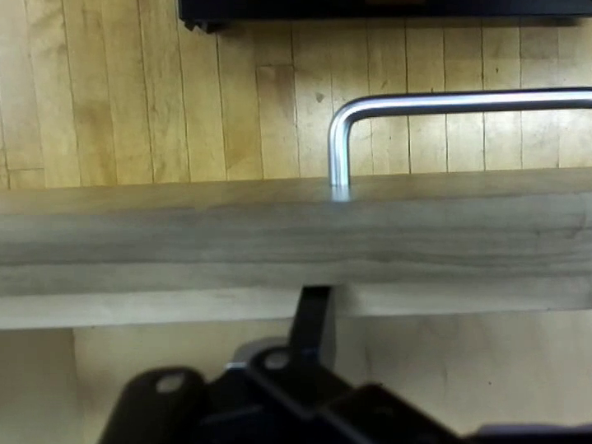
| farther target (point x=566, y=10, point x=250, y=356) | Point x=566, y=10 |
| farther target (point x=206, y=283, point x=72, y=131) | Point x=72, y=131 |
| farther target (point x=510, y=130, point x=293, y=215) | Point x=510, y=130 |
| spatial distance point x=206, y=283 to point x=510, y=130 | 81 cm |
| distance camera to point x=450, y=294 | 14 cm |
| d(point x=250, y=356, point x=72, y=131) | 95 cm |
